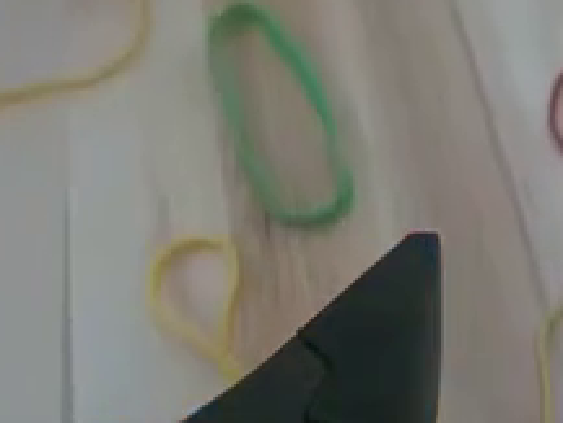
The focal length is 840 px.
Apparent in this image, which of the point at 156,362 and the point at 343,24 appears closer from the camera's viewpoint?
the point at 156,362

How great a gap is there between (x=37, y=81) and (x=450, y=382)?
0.15m

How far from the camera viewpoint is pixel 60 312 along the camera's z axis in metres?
0.24

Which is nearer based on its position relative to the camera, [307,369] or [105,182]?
[307,369]

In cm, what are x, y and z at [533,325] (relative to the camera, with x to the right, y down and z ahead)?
(6.3, 2.9, 20.9)

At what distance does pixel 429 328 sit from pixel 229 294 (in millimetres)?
148

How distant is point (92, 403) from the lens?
8.86 inches

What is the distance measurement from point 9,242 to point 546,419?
5.90 inches

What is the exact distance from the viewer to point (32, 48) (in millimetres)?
273

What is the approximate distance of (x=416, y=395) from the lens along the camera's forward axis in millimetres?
76

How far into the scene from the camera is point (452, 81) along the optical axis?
24.0 centimetres

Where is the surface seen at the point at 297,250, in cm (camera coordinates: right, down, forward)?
(0.5, 1.0, 22.9)

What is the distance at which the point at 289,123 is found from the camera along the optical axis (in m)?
0.24

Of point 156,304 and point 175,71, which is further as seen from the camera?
point 175,71

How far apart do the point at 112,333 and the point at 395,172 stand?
8.4cm

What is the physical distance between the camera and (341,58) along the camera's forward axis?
0.25m

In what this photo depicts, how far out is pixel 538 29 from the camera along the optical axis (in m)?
0.24

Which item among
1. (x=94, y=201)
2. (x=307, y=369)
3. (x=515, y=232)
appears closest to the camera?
(x=307, y=369)

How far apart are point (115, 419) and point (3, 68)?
0.12 meters

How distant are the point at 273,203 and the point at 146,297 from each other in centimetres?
4.1

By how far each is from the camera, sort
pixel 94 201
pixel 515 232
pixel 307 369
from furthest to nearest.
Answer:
1. pixel 94 201
2. pixel 515 232
3. pixel 307 369

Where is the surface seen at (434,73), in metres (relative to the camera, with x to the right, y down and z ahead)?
(0.045, -0.040, 0.242)

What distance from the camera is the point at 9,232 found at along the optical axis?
249 millimetres
